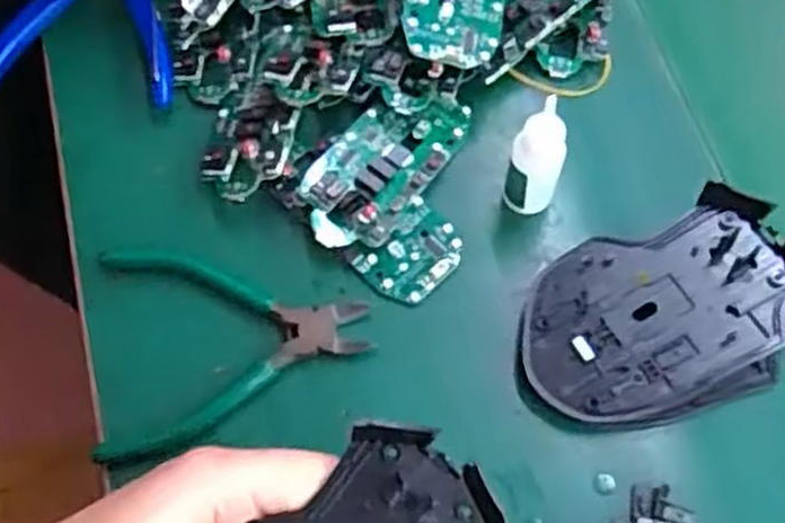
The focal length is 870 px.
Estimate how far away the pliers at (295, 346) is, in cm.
37.7
